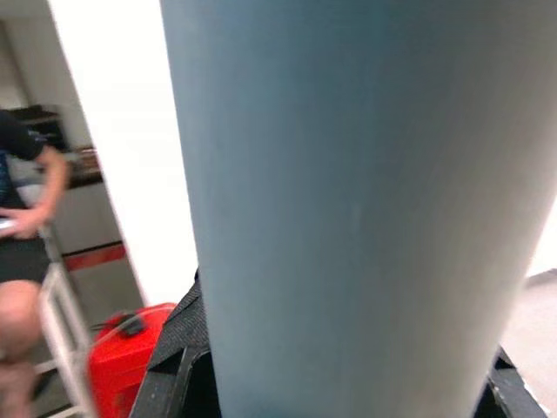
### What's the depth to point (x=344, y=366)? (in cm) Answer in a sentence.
In this image, the depth of point (x=344, y=366) is roughly 4.9cm.

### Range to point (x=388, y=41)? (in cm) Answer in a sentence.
Point (x=388, y=41) lies at roughly 3.4cm from the camera.

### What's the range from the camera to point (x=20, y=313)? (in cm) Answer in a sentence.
Measured from the camera, point (x=20, y=313) is 91.4cm away.

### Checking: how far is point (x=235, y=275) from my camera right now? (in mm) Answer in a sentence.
From where the picture was taken, point (x=235, y=275) is about 50mm away.

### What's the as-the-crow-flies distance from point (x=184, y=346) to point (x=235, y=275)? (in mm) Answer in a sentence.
The Euclidean distance from point (x=184, y=346) to point (x=235, y=275) measures 25mm.

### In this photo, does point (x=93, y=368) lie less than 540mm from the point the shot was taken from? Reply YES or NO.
NO

